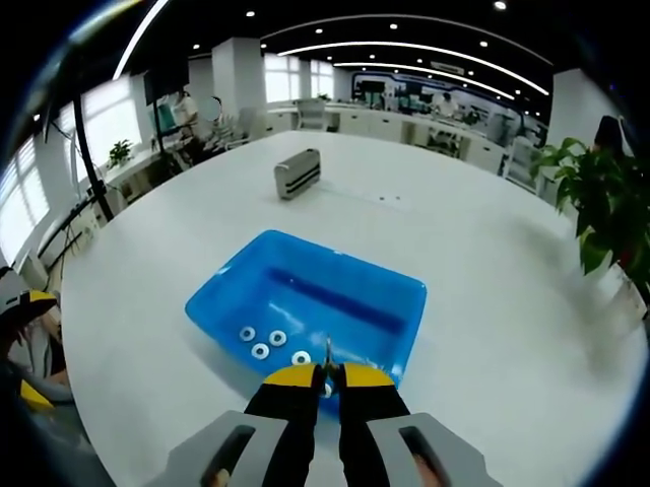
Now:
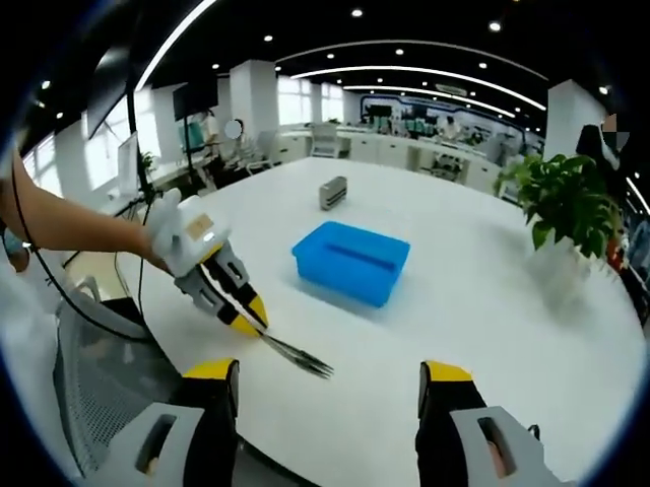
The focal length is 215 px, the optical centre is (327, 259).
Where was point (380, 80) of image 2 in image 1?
[372, 57]
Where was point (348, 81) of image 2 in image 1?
[339, 58]
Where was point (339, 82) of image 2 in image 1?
[329, 59]
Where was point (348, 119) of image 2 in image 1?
[339, 96]
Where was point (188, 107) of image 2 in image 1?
[158, 90]
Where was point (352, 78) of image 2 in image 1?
[343, 54]
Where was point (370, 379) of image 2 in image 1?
out of view
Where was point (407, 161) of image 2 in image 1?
[402, 136]
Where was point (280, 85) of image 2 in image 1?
[267, 63]
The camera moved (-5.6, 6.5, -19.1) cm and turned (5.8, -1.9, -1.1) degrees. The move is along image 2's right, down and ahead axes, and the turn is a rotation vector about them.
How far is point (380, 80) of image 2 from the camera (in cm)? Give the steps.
Match in image 1: (372, 57)
Lens distortion: too large to triangulate
Depth by eye ≈ 421.8 cm
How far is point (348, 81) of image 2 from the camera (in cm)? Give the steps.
Match in image 1: (339, 58)
Lens distortion: too large to triangulate
Depth by eye ≈ 457.6 cm
